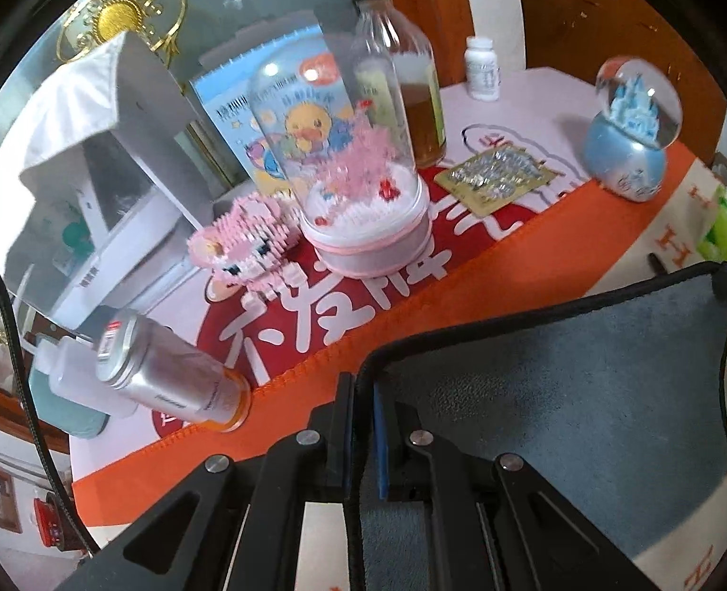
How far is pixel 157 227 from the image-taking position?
223mm

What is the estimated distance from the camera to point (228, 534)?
50mm

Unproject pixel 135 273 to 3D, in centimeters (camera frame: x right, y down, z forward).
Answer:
(-24.8, -2.7, 24.8)

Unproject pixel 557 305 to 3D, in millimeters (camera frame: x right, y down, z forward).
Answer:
(133, 6, 169)

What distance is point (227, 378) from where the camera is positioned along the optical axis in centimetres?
18.5

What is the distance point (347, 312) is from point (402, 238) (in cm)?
7.0

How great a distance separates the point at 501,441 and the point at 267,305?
21.0cm

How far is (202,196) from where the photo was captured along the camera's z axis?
283mm

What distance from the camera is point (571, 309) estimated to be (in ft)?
0.537

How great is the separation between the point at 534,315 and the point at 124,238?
0.348 m

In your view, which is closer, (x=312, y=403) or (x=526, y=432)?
(x=526, y=432)

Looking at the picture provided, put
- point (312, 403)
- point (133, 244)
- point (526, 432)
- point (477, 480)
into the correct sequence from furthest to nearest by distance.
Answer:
point (133, 244) > point (312, 403) > point (526, 432) > point (477, 480)

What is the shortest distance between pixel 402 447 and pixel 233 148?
0.915 feet

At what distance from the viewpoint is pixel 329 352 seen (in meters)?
0.208

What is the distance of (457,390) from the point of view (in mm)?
163

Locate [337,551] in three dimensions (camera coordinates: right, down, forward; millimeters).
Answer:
(-16, 165, 134)

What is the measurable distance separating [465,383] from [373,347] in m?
0.069

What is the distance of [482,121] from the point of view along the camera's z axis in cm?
31.5

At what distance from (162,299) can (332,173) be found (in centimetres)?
27.1

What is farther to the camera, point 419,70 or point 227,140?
point 227,140

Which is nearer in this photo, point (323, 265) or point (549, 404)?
point (549, 404)

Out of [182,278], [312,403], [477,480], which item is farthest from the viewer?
[182,278]

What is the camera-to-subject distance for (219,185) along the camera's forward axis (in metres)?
0.375
